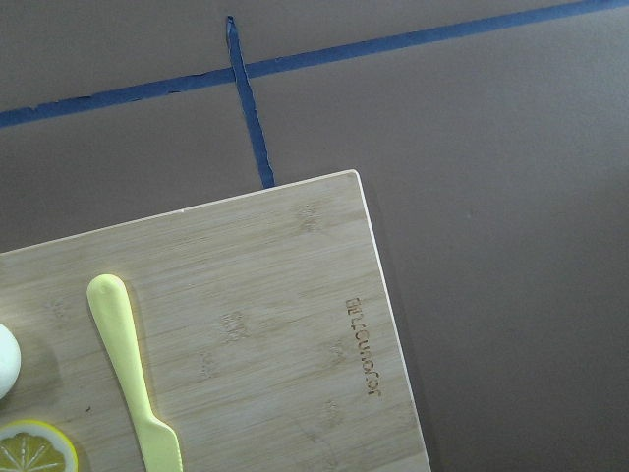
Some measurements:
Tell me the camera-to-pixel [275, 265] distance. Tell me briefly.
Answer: Roughly 30.6 centimetres from the viewpoint.
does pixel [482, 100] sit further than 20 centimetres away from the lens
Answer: Yes
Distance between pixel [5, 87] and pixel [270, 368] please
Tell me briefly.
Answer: Close to 25.0 centimetres.
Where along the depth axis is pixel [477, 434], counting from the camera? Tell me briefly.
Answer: 34.2 centimetres, roughly.
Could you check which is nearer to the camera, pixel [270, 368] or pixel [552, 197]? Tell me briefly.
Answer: It's pixel [270, 368].
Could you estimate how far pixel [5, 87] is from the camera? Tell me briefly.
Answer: It's roughly 29.1 centimetres from the lens.
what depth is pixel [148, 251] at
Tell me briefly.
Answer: Roughly 29.3 centimetres from the viewpoint.
